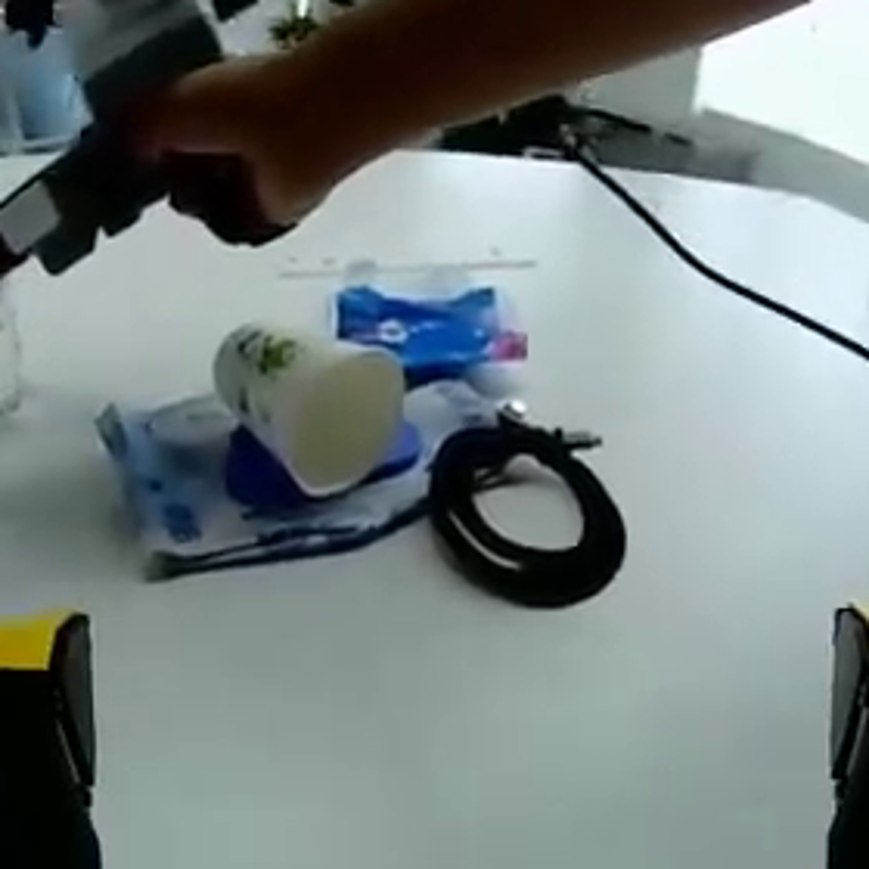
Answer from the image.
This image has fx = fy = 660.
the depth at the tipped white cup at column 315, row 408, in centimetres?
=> It's roughly 28.9 cm from the lens.
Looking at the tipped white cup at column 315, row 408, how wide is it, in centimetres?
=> That'd be about 9.3 cm.
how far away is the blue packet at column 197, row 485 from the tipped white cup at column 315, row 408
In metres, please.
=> They're about 0.077 m apart.
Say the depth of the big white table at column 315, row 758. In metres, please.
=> 0.193 m.
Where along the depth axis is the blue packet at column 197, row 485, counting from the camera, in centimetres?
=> Around 30.2 cm.
